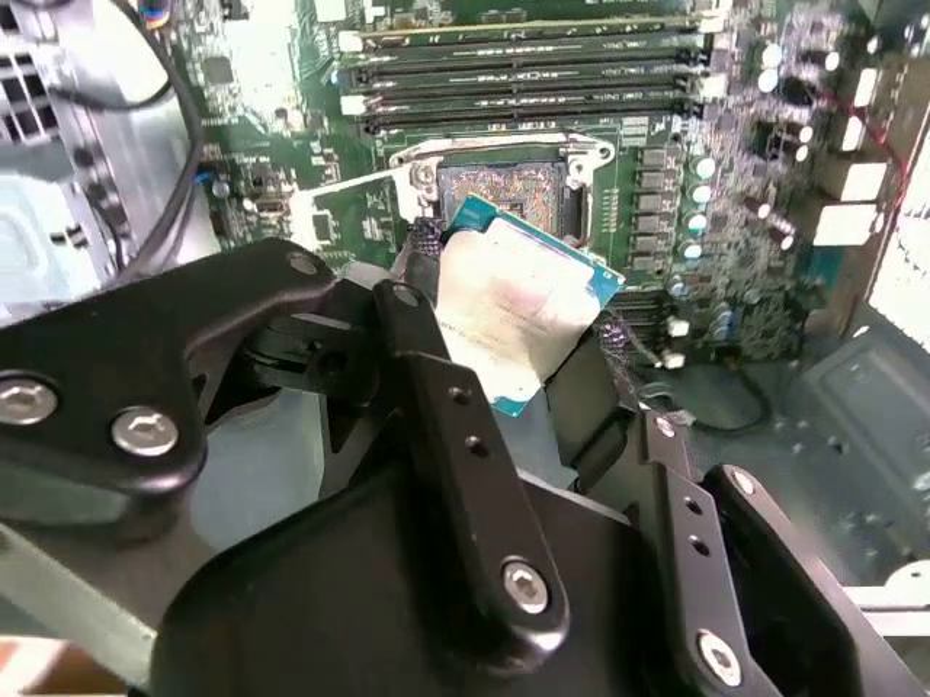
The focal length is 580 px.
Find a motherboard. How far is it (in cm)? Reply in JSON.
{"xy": [676, 137], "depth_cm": 25.8}
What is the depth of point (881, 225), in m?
0.245
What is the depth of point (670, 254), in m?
0.288
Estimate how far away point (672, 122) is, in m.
0.255
